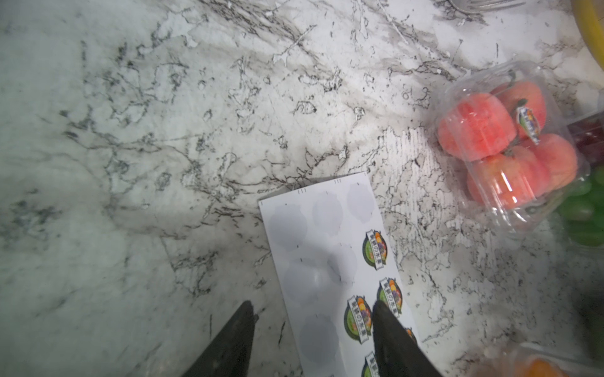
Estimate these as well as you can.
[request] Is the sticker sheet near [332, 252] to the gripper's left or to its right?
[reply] right
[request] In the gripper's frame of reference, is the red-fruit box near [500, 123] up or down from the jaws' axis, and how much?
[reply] 66 mm up
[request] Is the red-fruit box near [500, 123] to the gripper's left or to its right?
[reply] right
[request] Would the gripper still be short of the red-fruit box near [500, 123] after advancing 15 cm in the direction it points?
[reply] no
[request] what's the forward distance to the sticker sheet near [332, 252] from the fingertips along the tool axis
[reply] 32 mm
